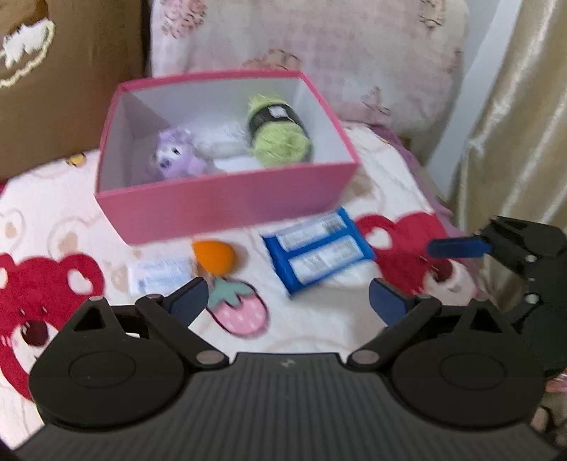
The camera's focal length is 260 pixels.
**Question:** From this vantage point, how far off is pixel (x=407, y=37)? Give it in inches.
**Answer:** 14

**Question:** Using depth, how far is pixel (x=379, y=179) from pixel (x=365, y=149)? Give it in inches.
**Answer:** 3

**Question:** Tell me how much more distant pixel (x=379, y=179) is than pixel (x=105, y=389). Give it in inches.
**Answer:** 15

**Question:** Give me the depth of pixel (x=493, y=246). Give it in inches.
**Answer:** 6

